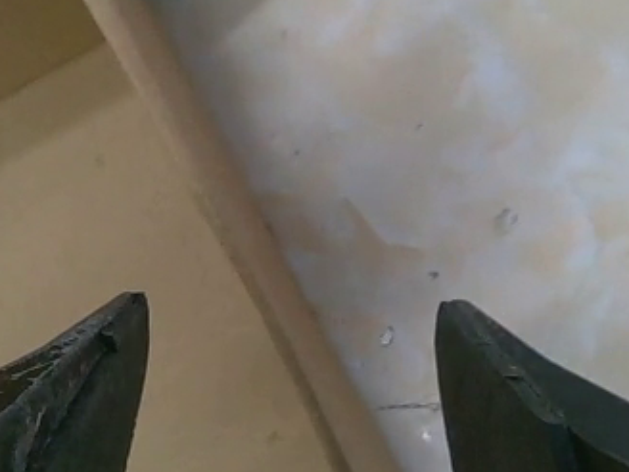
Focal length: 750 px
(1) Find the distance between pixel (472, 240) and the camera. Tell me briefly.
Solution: Approximately 21.6 cm.
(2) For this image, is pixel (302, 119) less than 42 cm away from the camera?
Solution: yep
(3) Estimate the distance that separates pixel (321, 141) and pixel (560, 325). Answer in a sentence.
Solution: I get 8.7 cm.
